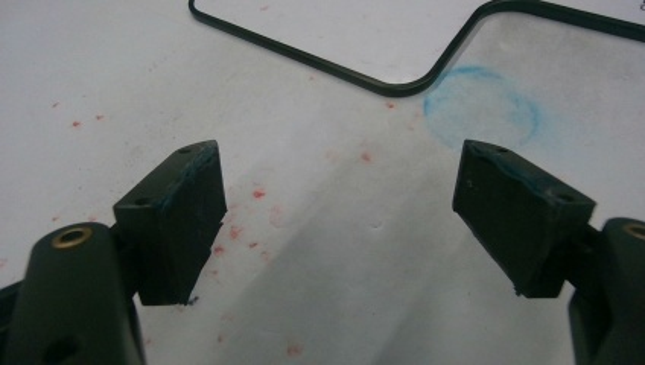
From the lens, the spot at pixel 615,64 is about 14 centimeters away.
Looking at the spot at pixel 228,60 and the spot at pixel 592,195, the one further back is the spot at pixel 228,60.
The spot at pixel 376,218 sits 12 centimeters from the camera.
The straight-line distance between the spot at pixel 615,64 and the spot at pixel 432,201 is 10 centimeters.
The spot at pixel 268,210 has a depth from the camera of 13 centimeters.
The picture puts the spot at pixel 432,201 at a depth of 12 centimeters.
